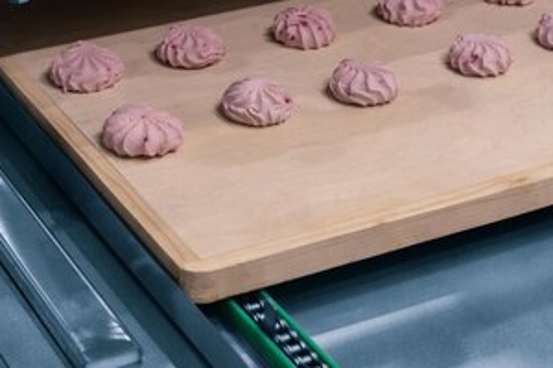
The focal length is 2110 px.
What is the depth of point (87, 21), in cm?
151.5
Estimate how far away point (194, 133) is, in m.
1.368
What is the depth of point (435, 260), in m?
1.334
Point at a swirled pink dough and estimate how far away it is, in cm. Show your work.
Position in the image: (142, 131)
Edges: (104, 131), (183, 133)
Size in the image = √((183 − 104)² + (133 − 131)²) = 79 px
True size ≈ 5.0 cm
Depth = focal length × true size / size in the image = 2110 × 5.0 / 79 = 133.5 cm
